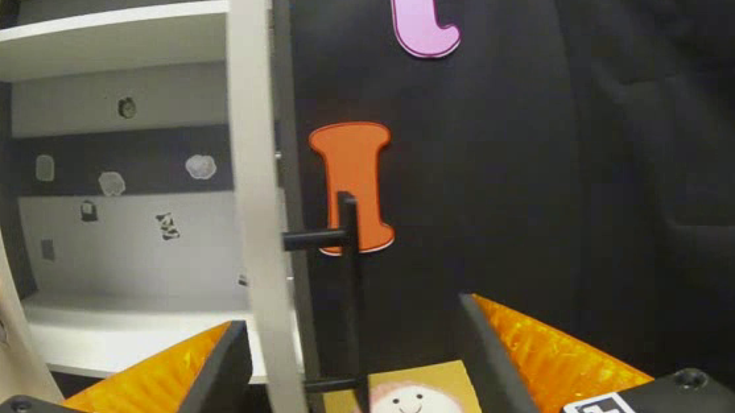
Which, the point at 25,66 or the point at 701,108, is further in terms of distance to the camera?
the point at 701,108

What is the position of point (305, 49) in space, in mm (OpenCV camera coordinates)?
(-115, -330, 729)

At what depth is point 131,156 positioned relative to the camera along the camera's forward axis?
59.8 cm

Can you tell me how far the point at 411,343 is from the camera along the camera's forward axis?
0.902 meters

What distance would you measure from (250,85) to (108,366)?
0.508 m

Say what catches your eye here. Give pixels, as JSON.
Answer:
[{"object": "shoe cabinet", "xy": [112, 38]}]

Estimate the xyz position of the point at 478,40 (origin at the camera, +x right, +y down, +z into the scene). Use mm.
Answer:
(239, -385, 797)

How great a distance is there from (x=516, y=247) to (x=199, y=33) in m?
0.785

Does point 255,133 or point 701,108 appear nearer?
point 255,133

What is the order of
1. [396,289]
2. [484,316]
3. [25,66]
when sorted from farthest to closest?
[396,289], [25,66], [484,316]

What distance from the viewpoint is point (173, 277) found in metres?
0.658

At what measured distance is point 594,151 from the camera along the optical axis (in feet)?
2.897

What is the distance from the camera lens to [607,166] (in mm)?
861

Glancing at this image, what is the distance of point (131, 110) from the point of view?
582 mm

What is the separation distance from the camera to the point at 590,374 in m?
0.092

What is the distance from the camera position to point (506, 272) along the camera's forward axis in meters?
0.905

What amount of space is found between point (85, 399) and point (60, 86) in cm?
68.3

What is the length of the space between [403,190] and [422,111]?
18.1 centimetres
